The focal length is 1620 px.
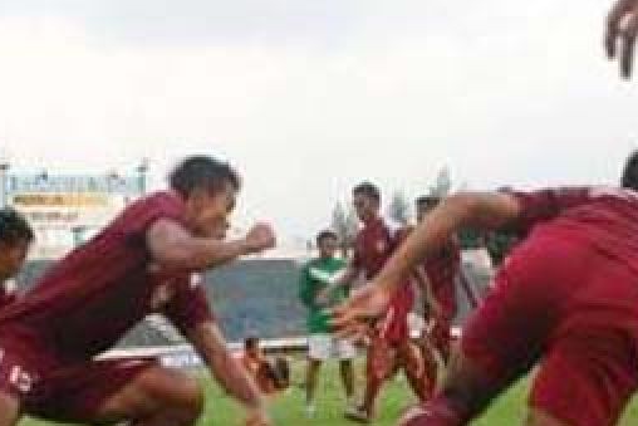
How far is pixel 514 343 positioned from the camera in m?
5.01

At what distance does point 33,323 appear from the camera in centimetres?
689

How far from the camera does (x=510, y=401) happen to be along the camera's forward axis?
16.1m

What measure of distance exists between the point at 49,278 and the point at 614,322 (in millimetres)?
3066

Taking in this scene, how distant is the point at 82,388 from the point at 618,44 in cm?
493

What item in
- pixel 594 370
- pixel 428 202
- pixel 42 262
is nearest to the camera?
pixel 594 370

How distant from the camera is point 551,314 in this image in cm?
484

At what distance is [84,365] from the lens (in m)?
7.07

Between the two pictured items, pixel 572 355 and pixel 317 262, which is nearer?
pixel 572 355

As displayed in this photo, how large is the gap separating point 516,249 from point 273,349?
40311mm

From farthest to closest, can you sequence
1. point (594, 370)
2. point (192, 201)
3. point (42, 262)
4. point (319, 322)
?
point (42, 262)
point (319, 322)
point (192, 201)
point (594, 370)

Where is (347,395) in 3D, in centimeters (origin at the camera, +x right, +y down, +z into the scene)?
(32, 207, 1840)

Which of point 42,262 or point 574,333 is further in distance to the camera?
point 42,262

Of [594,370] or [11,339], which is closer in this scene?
[594,370]

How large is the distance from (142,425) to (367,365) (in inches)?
312

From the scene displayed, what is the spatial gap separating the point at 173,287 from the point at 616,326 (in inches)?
108

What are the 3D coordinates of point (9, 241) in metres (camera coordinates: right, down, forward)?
(-1.50, 0.14, 7.92)

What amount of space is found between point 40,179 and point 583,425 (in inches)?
2392

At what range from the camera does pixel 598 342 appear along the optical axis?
15.4 feet

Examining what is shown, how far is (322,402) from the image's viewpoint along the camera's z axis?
19.2 meters

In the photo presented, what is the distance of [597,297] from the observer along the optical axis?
4761mm

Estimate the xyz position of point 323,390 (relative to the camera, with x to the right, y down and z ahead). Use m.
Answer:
(0.06, 2.51, 22.95)

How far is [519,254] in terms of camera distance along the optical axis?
4.98m
